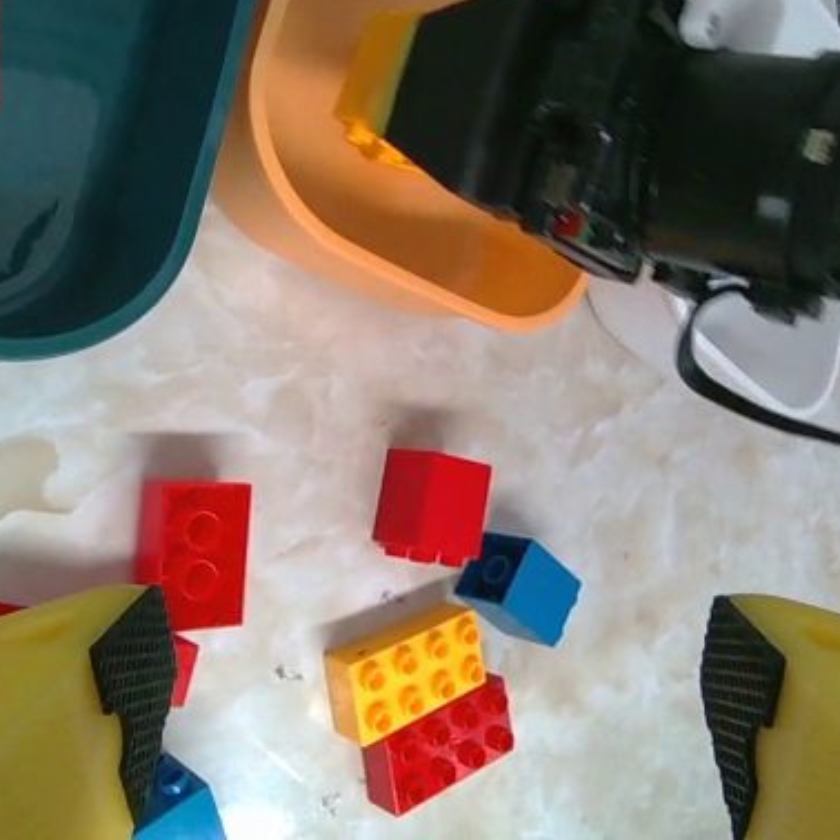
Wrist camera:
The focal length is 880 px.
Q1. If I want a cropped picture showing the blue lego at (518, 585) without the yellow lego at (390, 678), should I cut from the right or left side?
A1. left

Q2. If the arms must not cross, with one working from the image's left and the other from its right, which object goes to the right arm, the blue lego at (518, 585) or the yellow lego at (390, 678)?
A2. the blue lego

